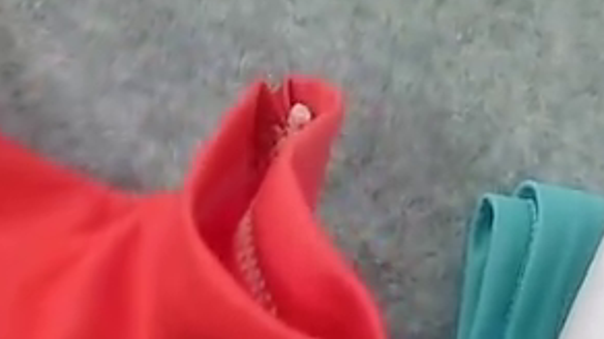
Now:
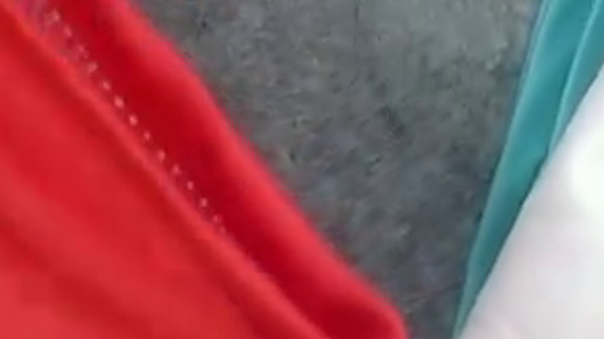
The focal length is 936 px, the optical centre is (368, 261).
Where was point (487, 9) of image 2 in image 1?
out of view
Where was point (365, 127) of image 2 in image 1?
out of view
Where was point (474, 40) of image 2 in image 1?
out of view
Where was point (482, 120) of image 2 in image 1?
out of view
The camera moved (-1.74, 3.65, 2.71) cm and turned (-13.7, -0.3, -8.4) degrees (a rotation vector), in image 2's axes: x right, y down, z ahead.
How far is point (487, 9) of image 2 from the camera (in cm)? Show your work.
Same point in image 1: out of view, so can't triangulate
Estimated depth ~ 20.4 cm
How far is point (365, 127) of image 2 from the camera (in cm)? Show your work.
Same point in image 1: out of view, so can't triangulate
Estimated depth ~ 20.0 cm
